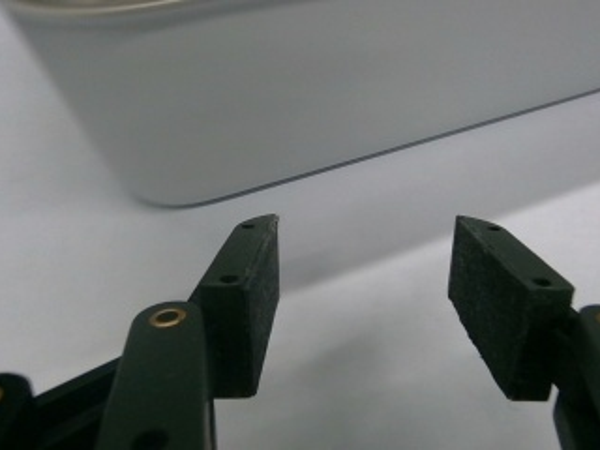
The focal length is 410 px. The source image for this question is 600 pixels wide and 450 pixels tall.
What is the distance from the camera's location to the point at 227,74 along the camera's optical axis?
0.13m

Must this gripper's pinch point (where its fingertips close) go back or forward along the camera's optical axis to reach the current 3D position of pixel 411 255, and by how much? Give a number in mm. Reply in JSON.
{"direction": "forward", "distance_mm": 31}

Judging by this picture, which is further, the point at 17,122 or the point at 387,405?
the point at 17,122

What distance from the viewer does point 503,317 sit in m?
0.07

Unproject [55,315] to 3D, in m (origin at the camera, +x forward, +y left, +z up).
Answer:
(0.138, 0.080, -0.030)

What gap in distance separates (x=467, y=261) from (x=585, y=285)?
7.4cm

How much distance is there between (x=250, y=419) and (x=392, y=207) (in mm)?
90

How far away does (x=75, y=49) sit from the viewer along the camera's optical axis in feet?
0.38

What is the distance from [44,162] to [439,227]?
0.560ft

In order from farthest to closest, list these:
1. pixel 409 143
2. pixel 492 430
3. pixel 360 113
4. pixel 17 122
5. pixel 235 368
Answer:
1. pixel 17 122
2. pixel 409 143
3. pixel 360 113
4. pixel 492 430
5. pixel 235 368

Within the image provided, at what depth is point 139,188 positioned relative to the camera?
0.519ft

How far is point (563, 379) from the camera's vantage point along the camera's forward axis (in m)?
0.07

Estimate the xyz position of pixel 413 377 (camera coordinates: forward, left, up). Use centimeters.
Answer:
(11.8, -3.4, -4.5)

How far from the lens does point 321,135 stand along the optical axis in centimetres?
16.0

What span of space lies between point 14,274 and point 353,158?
133 mm

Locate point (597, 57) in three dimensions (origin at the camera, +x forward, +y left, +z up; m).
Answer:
(0.172, -0.133, 0.075)

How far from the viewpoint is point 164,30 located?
4.53 inches

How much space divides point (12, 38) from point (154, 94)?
198mm

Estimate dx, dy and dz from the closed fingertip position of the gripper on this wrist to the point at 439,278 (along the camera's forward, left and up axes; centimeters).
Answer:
(2.5, -3.1, -1.1)

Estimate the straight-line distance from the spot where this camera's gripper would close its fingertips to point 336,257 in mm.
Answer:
33

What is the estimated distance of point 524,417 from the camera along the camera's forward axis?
0.11 meters

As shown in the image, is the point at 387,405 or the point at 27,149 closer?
the point at 387,405

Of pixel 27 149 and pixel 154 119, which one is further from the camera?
pixel 27 149

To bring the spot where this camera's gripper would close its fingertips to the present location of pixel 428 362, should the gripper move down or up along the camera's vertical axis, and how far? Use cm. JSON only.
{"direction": "down", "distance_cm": 3.4}

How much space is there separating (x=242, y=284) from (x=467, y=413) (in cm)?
8.1

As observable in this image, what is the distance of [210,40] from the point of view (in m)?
0.12

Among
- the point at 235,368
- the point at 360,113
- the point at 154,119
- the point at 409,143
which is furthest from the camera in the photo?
the point at 409,143
